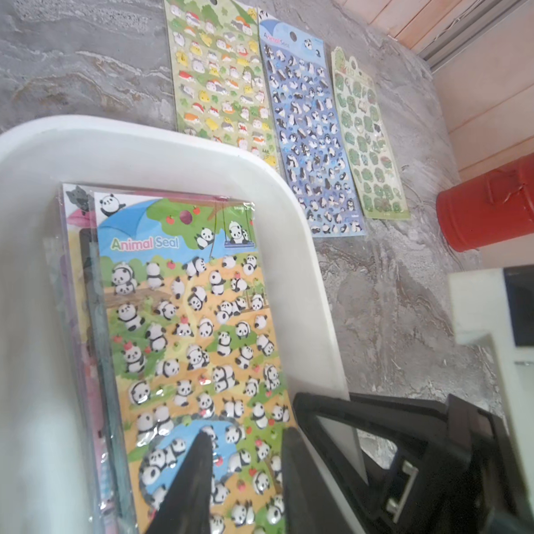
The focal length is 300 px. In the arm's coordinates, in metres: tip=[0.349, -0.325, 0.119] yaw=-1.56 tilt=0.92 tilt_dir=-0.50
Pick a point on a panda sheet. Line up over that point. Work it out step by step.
Panda sheet: at (200, 379)
Spot straight below the gripper: (183, 418)
Gap right in the picture ~ 0.007 m
Gap up in the picture ~ 0.016 m
Picture right, in the arm's axes = (cos(yaw), sin(yaw)) = (cos(-1.56), sin(-1.56)) = (0.011, -1.000)
Picture up, in the arm's axes = (-sin(yaw), cos(yaw)) = (1.000, 0.011)
Move = gap right * picture right + gap up * picture up = 0.007 * (0.011, -1.000) + 0.016 * (1.000, 0.011) = (0.016, -0.007) m
Target = tip + move = (0.349, -0.325) + (0.016, -0.007) = (0.365, -0.332) m
Length of the move = sqrt(0.016**2 + (-0.007)**2) = 0.017 m
Already lined up (within 0.02 m)? 0.017 < 0.02, so yes
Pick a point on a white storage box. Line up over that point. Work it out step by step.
White storage box: at (25, 486)
Spot straight below the gripper: (183, 418)
Gap right in the picture ~ -0.058 m
Gap up in the picture ~ -0.026 m
Picture right, in the arm's axes = (cos(yaw), sin(yaw)) = (cos(-1.56), sin(-1.56)) = (0.011, -1.000)
Picture up, in the arm's axes = (-sin(yaw), cos(yaw)) = (1.000, 0.011)
Move = gap right * picture right + gap up * picture up = -0.058 * (0.011, -1.000) + (-0.026) * (1.000, 0.011) = (-0.027, 0.058) m
Target = tip + move = (0.349, -0.325) + (-0.027, 0.058) = (0.322, -0.267) m
Length of the move = sqrt((-0.027)**2 + 0.058**2) = 0.064 m
Already lined up (within 0.02 m)? 0.064 >= 0.02, so no
